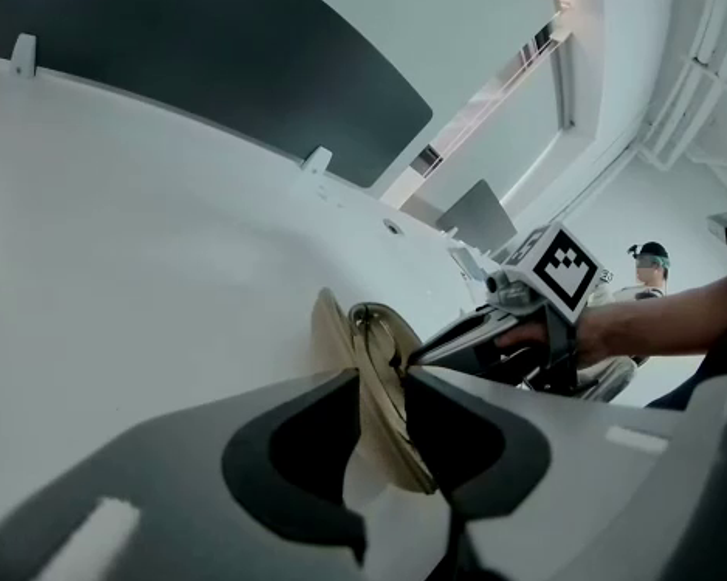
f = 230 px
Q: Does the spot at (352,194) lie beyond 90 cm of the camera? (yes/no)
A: No.
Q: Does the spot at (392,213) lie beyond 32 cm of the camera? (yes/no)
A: Yes.
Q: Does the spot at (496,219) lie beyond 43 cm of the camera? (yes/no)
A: Yes.
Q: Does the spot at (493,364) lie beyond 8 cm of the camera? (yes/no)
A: Yes.
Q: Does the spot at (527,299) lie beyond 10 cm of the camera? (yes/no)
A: Yes.
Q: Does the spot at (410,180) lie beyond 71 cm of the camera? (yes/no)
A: Yes.
